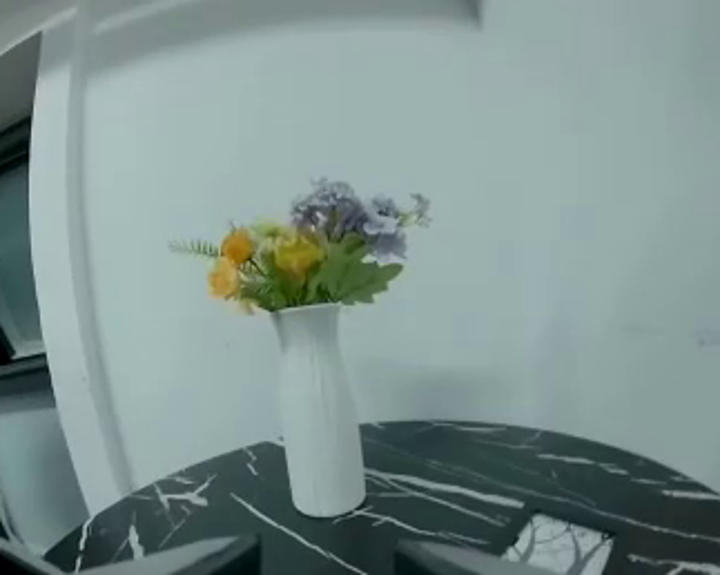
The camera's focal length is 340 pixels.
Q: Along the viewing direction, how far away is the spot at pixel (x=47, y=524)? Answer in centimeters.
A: 76.4 cm
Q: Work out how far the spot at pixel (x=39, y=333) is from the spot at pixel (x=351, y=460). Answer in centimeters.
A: 144.7 cm
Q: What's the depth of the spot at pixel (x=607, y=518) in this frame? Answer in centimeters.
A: 23.9 cm
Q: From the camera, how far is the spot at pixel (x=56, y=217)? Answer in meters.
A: 0.567 m
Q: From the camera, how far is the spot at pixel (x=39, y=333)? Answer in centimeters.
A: 101.3 cm
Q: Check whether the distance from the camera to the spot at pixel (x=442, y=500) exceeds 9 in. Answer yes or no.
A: Yes
